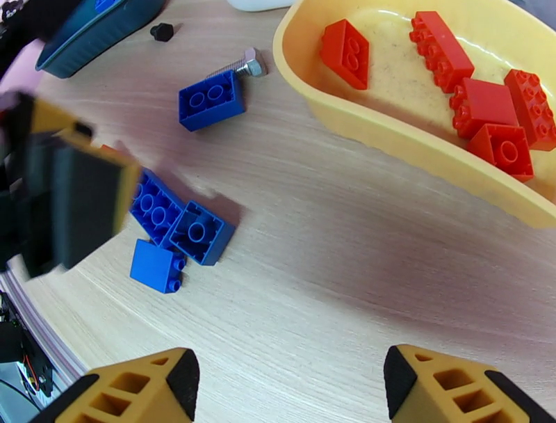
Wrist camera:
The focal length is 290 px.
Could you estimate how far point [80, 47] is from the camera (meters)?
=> Around 0.251 meters.
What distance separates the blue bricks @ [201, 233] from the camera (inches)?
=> Around 7.6 inches.
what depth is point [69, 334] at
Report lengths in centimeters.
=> Around 22.8 centimeters.
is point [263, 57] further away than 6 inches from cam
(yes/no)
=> Yes.
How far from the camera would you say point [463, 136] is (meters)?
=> Around 0.168 meters.
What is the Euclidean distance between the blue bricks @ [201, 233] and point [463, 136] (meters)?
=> Around 0.193 meters.
